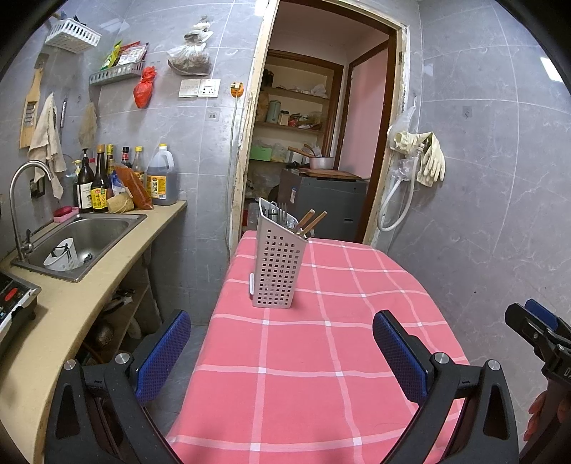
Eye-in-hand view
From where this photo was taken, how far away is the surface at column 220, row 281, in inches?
Around 43.5 in.
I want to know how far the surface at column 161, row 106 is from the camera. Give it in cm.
That's 68.6 cm.
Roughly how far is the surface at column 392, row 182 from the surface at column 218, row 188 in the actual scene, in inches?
roughly 31.8 in
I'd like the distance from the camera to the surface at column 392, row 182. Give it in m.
Roughly 0.933 m from the viewpoint.
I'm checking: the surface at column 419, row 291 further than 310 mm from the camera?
yes
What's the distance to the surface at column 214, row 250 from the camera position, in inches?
About 40.2 in.
